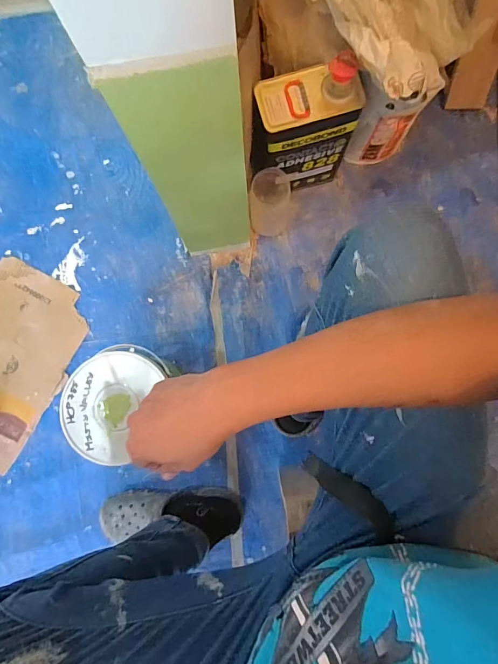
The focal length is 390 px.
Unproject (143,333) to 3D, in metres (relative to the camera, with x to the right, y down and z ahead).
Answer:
(-0.224, 0.004, 0.827)

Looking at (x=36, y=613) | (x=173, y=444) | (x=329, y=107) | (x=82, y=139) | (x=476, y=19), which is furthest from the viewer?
(x=82, y=139)

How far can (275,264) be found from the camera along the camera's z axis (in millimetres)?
841

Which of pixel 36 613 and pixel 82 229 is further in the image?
pixel 82 229

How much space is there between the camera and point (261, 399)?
31.1 cm

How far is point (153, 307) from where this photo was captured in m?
0.837

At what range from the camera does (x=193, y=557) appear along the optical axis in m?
0.605

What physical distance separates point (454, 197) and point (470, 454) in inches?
25.27

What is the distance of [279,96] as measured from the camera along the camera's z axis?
615 millimetres

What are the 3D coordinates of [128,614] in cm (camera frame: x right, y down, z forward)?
(-12.6, 29.4, 40.4)

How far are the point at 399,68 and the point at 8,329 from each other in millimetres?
865

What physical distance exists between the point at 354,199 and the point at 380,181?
0.234ft

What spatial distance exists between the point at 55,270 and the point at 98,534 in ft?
1.838

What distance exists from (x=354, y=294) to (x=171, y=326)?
53.3cm

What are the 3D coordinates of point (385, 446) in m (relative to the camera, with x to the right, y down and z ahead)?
(0.134, 0.112, 0.382)

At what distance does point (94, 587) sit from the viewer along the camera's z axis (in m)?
0.430

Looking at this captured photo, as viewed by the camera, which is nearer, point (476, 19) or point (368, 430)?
point (368, 430)

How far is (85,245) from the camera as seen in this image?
33.54 inches

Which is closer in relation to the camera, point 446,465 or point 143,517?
point 446,465

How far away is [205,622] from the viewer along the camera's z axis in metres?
0.410

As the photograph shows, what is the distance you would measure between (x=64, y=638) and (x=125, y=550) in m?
0.164

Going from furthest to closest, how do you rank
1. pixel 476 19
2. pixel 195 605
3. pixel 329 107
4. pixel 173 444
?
pixel 476 19, pixel 329 107, pixel 195 605, pixel 173 444

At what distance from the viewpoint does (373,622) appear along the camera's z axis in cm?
28.2
